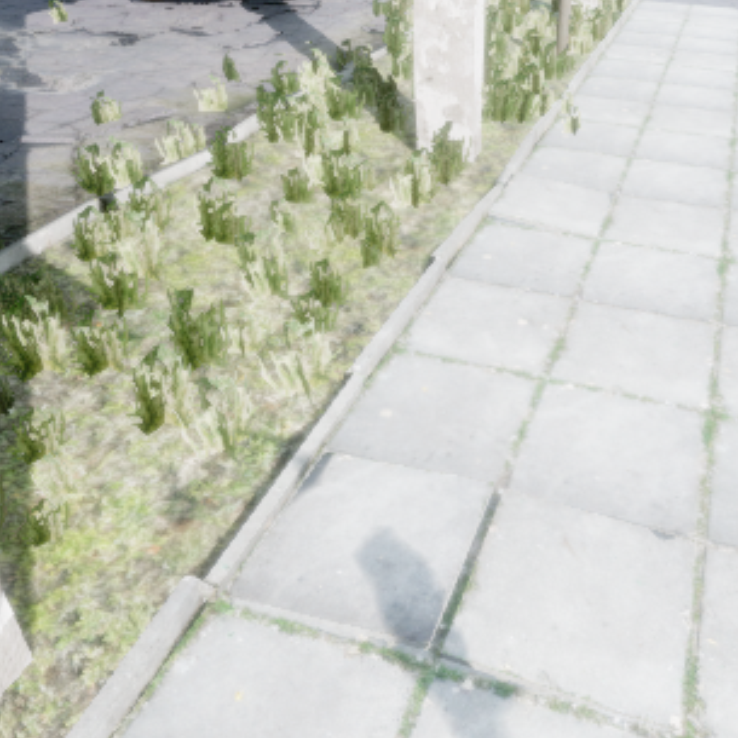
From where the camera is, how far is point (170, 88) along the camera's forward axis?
976 cm

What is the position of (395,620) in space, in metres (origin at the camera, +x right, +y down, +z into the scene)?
(0.14, 1.02, 3.34)

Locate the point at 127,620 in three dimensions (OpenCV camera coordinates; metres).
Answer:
(-0.96, 1.02, 3.54)

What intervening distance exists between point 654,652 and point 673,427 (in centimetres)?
147

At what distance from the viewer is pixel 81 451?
4421 mm

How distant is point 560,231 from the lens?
20.4ft

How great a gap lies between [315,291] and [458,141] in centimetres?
263

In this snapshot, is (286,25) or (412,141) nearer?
(412,141)

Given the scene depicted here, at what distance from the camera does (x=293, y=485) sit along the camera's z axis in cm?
402

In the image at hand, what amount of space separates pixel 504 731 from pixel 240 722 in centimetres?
98

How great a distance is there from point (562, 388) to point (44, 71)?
885 centimetres

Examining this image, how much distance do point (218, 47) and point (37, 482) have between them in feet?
29.5

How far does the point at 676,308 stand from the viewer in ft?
17.1

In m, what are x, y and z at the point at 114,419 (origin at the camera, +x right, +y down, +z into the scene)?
(-1.36, 0.25, 4.61)

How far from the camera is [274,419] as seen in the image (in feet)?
14.8

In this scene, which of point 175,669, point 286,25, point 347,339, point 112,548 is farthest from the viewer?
point 286,25

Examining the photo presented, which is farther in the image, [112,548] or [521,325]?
[521,325]

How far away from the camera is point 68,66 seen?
1062 centimetres

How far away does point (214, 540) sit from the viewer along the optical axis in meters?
3.85

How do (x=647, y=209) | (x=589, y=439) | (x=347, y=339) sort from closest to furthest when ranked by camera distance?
(x=589, y=439) → (x=347, y=339) → (x=647, y=209)

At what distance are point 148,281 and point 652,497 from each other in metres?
3.52

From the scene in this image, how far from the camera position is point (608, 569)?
11.4ft

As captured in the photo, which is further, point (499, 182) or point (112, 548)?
point (499, 182)
